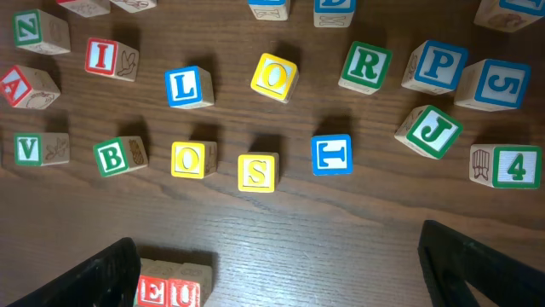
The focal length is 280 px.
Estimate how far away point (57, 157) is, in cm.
27.1
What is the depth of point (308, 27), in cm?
23.9
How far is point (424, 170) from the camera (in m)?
0.232
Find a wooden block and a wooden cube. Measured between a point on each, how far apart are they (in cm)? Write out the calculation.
Wooden block: pixel (40, 30), depth ~ 24.7 cm
Wooden cube: pixel (112, 59), depth ~ 23.8 cm
Gap in the image plane ~ 7.7 cm
Depth gap = 24.7 - 23.8 = 0.9 cm
Straight-line distance = sqrt(gap in the image plane**2 + depth gap**2) = sqrt(7.7**2 + 0.9**2) = 7.8 cm
